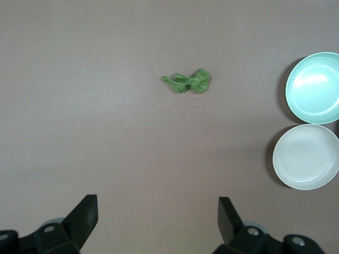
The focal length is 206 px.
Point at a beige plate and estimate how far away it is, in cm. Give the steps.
Location: (306, 156)
Edge pixels: (305, 124), (305, 190)
Size in pixels = 190 - 124 = 66 px
True size: about 19.7 cm
Distance = focal length * true size / size in pixels = 206 * 19.7 / 66 = 61.5 cm
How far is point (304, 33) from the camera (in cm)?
57.4
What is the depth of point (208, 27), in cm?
58.2
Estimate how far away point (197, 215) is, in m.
0.653
